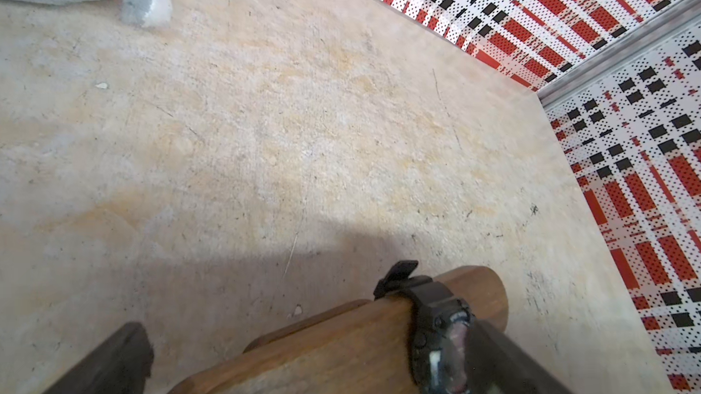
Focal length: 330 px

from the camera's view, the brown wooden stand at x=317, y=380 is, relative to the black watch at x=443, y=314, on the left.
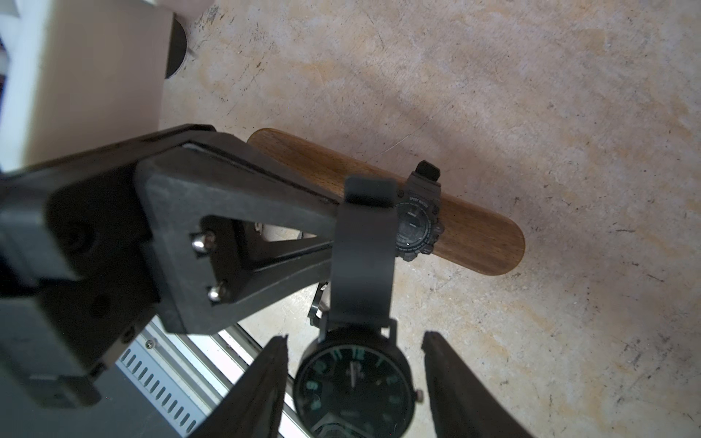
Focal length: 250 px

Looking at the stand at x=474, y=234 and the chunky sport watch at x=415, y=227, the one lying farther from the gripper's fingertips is the stand.
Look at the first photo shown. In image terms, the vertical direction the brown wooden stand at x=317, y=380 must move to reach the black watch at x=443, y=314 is up.
